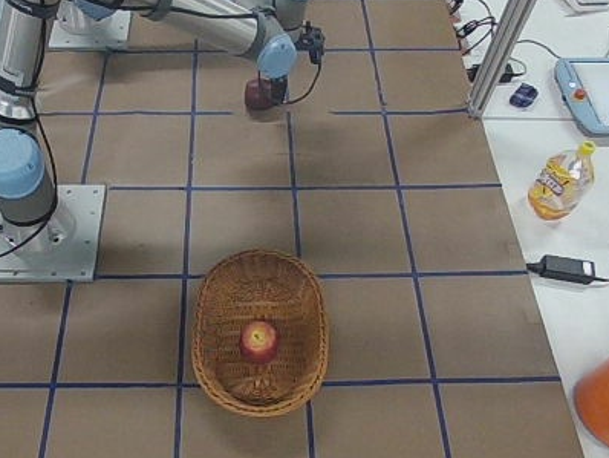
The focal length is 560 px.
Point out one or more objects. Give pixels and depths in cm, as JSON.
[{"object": "black power adapter", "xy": [556, 267], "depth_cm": 125.5}, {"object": "orange juice bottle", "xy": [565, 178], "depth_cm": 125.7}, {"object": "dark blue checkered pouch", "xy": [522, 97], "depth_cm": 153.0}]
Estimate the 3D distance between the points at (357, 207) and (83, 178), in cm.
63.6
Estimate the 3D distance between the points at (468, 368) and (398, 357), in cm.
13.3
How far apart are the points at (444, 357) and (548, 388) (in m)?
0.19
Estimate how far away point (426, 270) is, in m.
1.19
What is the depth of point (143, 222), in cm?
125.7
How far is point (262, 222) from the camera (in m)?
1.25
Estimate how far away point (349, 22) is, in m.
1.61
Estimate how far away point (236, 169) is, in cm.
133.3
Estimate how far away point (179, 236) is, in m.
1.23
